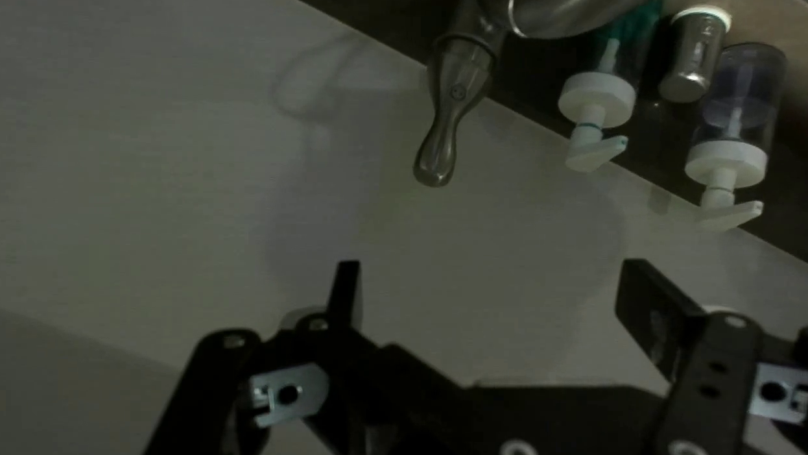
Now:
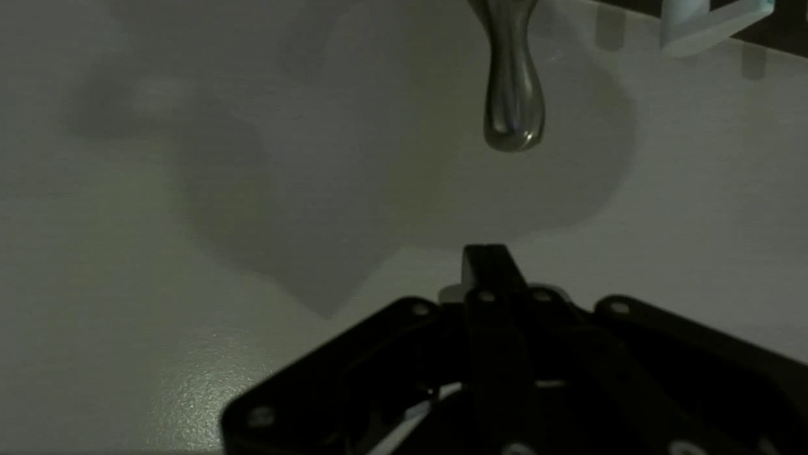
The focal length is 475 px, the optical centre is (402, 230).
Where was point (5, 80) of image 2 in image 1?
[115, 71]
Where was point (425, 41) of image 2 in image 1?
[411, 121]
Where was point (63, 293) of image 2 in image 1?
[95, 227]
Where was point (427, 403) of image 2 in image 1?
on the gripper
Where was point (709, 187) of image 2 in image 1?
[612, 288]
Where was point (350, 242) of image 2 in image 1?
[318, 251]
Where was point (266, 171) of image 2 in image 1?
[271, 181]
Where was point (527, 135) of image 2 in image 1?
[439, 176]
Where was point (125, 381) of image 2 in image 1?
[113, 310]
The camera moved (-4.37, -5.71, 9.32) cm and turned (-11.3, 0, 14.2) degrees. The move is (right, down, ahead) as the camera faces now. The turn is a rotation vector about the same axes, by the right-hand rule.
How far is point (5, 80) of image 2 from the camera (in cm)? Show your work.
Match in image 1: (115, 71)
Lens distortion: small
With the camera's turn undone = (115, 71) rotated by (11.3, 0, -14.2) degrees = (49, 44)
Shift in x = 49 - 5 = 44 px
Pixels from centre = 49 - 402 = -353 px
Depth = (focal length * move right - pixels from centre * move ahead) / shift = (475 * (-4.37) - (-353) * 9.32) / 44 = (-2075.75 - (-3289.96)) / 44 = 1214.21 / 44 = 27.6 cm
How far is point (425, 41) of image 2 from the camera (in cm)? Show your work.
Match in image 1: (411, 121)
Lens distortion: small
With the camera's turn undone = (411, 121) rotated by (11.3, 0, -14.2) degrees = (371, 19)
Shift in x = 371 - 425 = -54 px
Pixels from centre = 371 - 402 = -31 px
Depth = (focal length * move right - pixels from centre * move ahead) / shift = (475 * (-4.37) - (-31) * 9.32) / (-54) = (-2075.75 - (-288.92)) / (-54) = -1786.83 / (-54) = 33.1 cm
